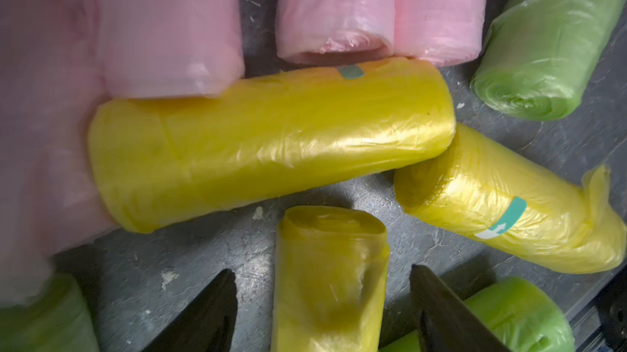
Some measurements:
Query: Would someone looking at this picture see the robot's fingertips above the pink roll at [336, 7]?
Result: no
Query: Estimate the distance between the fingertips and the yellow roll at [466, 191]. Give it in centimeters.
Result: 7.5
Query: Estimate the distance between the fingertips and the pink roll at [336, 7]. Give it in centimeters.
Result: 9.8
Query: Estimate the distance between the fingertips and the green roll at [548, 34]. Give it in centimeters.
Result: 15.5
